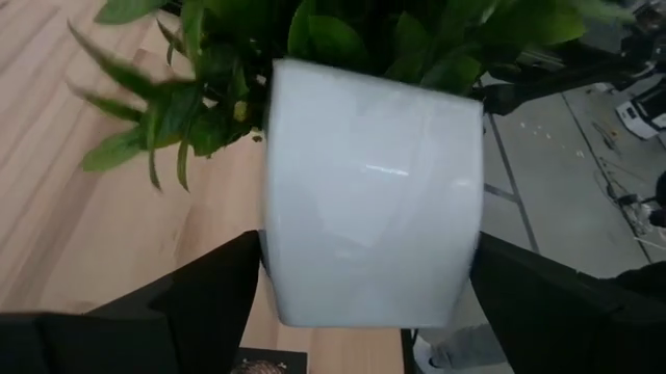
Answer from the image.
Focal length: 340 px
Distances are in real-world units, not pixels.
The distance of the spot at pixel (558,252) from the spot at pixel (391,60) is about one hundred fifteen inches.
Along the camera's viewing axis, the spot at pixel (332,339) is eighteen inches out.
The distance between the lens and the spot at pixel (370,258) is four inches.
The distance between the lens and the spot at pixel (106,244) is fifteen inches.
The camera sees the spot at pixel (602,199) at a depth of one hundred twenty-nine inches.
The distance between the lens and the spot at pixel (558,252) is ninety-seven inches.
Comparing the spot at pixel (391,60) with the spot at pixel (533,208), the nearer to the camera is the spot at pixel (391,60).
